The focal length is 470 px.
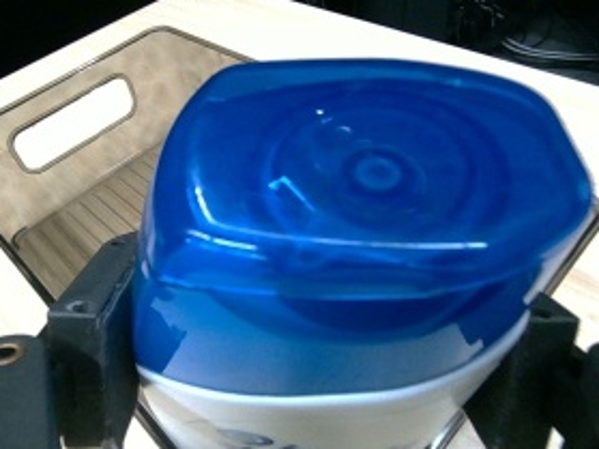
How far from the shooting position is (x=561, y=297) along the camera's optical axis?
232mm

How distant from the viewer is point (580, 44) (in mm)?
1530

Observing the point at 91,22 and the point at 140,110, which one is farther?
the point at 91,22

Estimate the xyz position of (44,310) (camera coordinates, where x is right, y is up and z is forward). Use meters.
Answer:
(-0.140, -0.047, 0.240)

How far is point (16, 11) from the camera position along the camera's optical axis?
81.6 cm

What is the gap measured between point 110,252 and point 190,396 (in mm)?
32

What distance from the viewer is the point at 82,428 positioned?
6.9 cm

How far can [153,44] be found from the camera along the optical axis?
0.291 meters

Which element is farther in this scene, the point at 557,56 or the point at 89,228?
the point at 557,56

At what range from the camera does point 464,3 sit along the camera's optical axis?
135.1 centimetres

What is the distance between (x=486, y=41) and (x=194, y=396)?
163.3 centimetres

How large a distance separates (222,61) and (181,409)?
0.807ft

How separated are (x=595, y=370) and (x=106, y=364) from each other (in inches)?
2.67

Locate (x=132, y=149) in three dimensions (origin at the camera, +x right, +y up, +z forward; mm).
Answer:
(-117, 53, 315)

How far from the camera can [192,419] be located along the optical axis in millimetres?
75

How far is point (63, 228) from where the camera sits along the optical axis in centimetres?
27.8

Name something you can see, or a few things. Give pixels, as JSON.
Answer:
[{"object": "blue-capped bottle", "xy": [346, 261]}]
